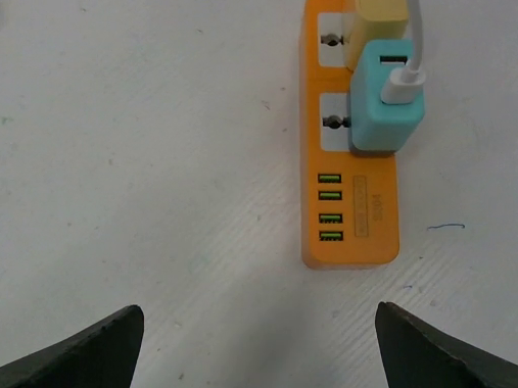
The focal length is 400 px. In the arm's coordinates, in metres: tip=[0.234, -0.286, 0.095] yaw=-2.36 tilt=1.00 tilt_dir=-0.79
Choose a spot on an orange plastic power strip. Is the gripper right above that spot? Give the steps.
Orange plastic power strip: at (349, 196)
Spot straight below the gripper: (265, 309)
Offset right in the picture ≈ 0.044 m
Offset up in the picture ≈ 0.059 m
Picture right, in the arm's axes = (cos(yaw), sin(yaw)) = (cos(-2.36), sin(-2.36)) = (-0.710, -0.704)
Picture up, in the arm's axes = (-sin(yaw), cos(yaw)) = (0.704, -0.710)
Move = offset right × picture right + offset up × picture up = 0.044 × (-0.710, -0.704) + 0.059 × (0.704, -0.710) = (0.010, -0.073) m
Goal = tip + move = (0.234, -0.286) + (0.010, -0.073) = (0.244, -0.359) m
Distance to move = √(0.010² + (-0.073)²) = 0.074 m
Lined up (within 0.02 m)? 0.074 ≥ 0.02, so no
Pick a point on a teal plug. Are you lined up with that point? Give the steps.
Teal plug: at (381, 127)
Spot straight below the gripper: (265, 309)
Offset right in the picture ≈ 0.053 m
Offset up in the picture ≈ 0.083 m
Picture right, in the arm's axes = (cos(yaw), sin(yaw)) = (cos(-2.36), sin(-2.36)) = (-0.710, -0.704)
Picture up, in the arm's axes = (-sin(yaw), cos(yaw)) = (0.704, -0.710)
Move = offset right × picture right + offset up × picture up = 0.053 × (-0.710, -0.704) + 0.083 × (0.704, -0.710) = (0.021, -0.096) m
Goal = tip + move = (0.234, -0.286) + (0.021, -0.096) = (0.255, -0.382) m
Distance to move = √(0.021² + (-0.096)²) = 0.098 m
Lined up (within 0.02 m)? 0.098 ≥ 0.02, so no
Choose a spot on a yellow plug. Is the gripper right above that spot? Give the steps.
Yellow plug: at (372, 17)
Spot straight below the gripper: (265, 309)
Offset right in the picture ≈ 0.048 m
Offset up in the picture ≈ 0.134 m
Picture right, in the arm's axes = (cos(yaw), sin(yaw)) = (cos(-2.36), sin(-2.36)) = (-0.710, -0.704)
Picture up, in the arm's axes = (-sin(yaw), cos(yaw)) = (0.704, -0.710)
Move = offset right × picture right + offset up × picture up = 0.048 × (-0.710, -0.704) + 0.134 × (0.704, -0.710) = (0.060, -0.129) m
Goal = tip + move = (0.234, -0.286) + (0.060, -0.129) = (0.294, -0.415) m
Distance to move = √(0.060² + (-0.129)²) = 0.142 m
Lined up (within 0.02 m)? 0.142 ≥ 0.02, so no
